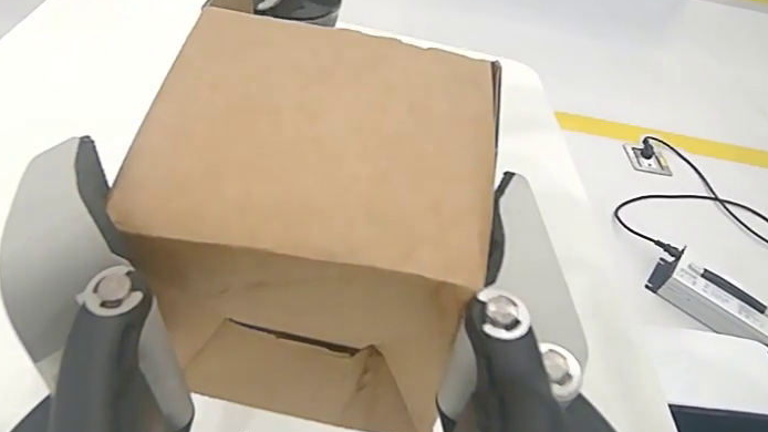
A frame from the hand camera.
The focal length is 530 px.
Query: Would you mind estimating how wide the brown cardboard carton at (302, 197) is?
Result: about 7.5 cm
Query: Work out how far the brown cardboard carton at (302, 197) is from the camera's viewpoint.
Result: about 10.9 cm
